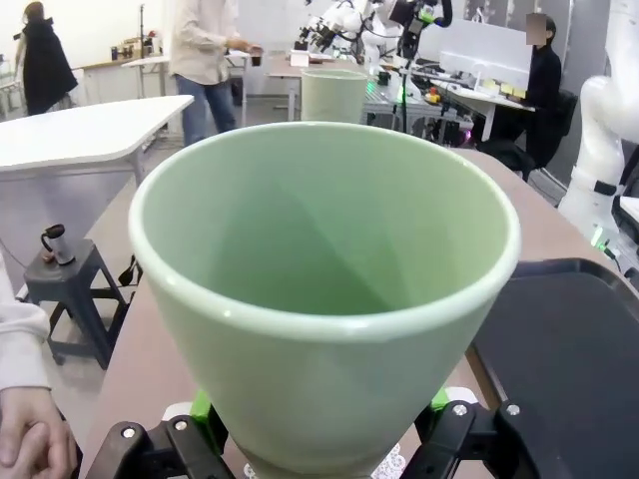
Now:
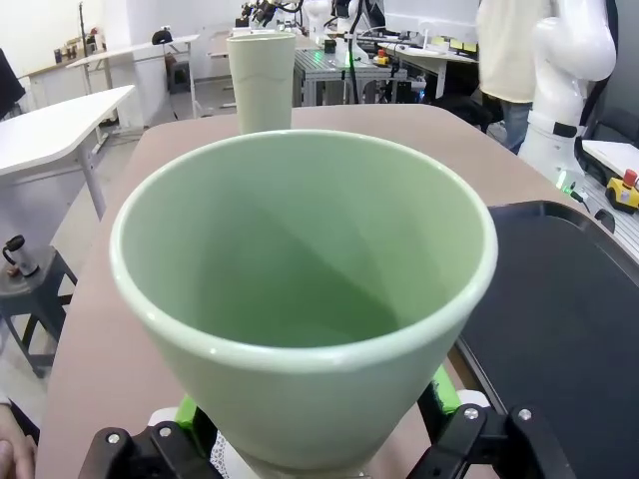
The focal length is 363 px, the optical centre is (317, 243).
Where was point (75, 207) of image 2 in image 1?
[116, 203]
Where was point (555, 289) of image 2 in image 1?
[581, 343]
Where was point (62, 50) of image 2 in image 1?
[119, 48]
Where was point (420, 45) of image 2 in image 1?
[472, 86]
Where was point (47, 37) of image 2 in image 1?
[105, 35]
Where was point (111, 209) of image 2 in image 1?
hidden
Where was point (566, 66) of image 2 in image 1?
[612, 126]
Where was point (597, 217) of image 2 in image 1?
[626, 275]
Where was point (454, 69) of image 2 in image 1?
[502, 113]
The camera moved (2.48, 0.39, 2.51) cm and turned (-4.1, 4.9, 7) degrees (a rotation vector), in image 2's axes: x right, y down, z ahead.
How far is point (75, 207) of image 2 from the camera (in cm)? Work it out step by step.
In image 1: (116, 203)
Lens distortion: too large to triangulate
Depth by eye ≈ 213.2 cm
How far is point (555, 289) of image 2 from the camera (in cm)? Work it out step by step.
In image 1: (581, 343)
Lens distortion: too large to triangulate
Depth by eye ≈ 27.0 cm
